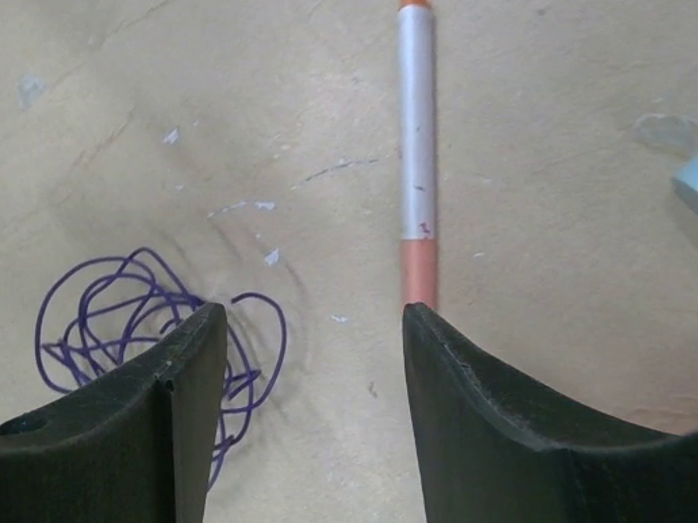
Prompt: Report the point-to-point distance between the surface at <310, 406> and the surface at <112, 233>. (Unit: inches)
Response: ~4.7 in

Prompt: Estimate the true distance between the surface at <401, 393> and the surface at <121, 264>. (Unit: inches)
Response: Approximately 5.4 in.

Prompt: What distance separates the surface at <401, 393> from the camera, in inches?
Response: The depth is 9.0 in.

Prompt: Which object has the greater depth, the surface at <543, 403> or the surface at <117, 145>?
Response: The surface at <117, 145>.

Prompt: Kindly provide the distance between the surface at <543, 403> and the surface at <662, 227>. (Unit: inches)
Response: Around 5.8 in, point to point.

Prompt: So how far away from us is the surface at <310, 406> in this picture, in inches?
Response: Roughly 9.4 in.

